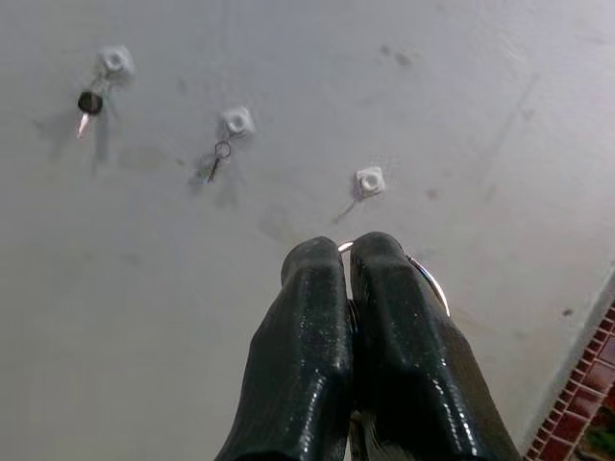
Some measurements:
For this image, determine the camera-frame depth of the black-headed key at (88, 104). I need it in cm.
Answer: That's 60.5 cm.
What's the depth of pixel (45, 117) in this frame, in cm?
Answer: Maybe 60.4 cm.
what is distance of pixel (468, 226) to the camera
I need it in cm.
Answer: About 66.2 cm from the camera.
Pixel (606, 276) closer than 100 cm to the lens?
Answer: Yes
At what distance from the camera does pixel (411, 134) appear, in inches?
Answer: Roughly 25.4 in.
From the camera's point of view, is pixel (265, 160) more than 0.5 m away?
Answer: Yes
